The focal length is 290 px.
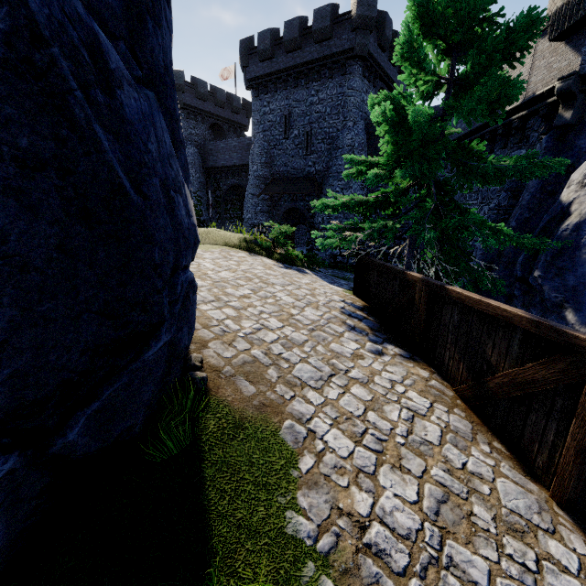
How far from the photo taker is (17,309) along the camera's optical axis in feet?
4.09

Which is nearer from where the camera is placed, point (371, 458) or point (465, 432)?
point (371, 458)

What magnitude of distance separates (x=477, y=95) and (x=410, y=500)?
24.2 ft

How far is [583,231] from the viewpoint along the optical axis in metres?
7.14

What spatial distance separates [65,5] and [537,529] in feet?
16.9

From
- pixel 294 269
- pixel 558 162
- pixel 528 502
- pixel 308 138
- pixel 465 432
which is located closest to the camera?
pixel 528 502

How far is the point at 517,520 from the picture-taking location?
301 centimetres

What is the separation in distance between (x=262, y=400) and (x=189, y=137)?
35.6 metres

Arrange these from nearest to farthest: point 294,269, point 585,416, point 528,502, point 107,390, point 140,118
point 140,118, point 107,390, point 585,416, point 528,502, point 294,269

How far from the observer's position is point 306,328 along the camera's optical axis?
5910 mm

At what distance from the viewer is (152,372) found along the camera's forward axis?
239 cm

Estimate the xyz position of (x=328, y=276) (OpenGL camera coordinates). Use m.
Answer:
(1.41, 0.64, -11.70)

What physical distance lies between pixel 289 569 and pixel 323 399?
192 centimetres

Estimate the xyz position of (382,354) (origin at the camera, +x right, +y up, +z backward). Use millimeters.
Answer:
(1688, -1168, -5539)

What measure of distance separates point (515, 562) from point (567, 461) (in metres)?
1.23

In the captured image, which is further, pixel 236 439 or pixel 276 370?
pixel 276 370

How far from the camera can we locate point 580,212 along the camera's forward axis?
732 cm

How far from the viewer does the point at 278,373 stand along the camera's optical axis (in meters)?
4.42

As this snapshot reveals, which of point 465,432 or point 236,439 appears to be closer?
point 236,439

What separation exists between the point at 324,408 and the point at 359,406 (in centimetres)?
52

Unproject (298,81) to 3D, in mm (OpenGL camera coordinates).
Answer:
(388, 16252, -22562)

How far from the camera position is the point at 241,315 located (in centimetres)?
573

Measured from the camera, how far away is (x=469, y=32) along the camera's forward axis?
683 centimetres
